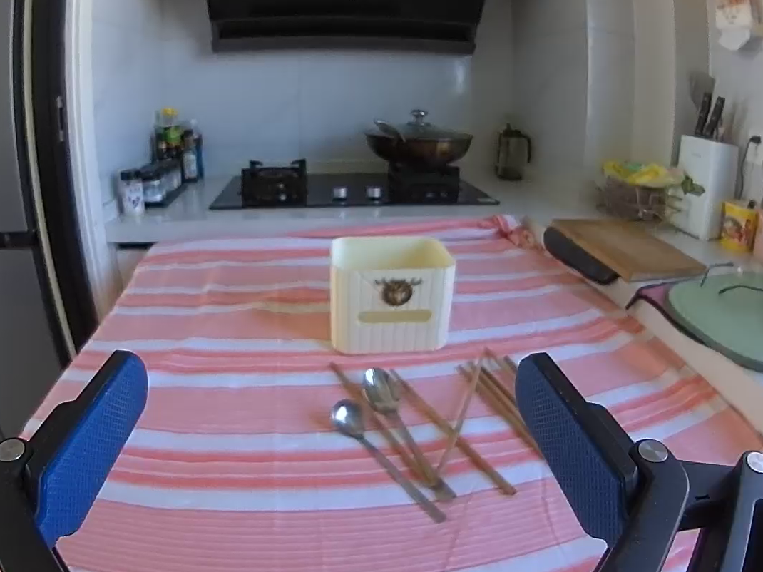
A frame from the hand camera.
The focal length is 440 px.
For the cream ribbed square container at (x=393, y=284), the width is 15.8 centimetres.
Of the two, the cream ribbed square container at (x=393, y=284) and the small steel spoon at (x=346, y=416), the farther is the cream ribbed square container.
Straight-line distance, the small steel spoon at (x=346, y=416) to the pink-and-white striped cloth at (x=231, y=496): 14.9 centimetres.
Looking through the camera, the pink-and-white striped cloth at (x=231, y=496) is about 34.3 centimetres away.
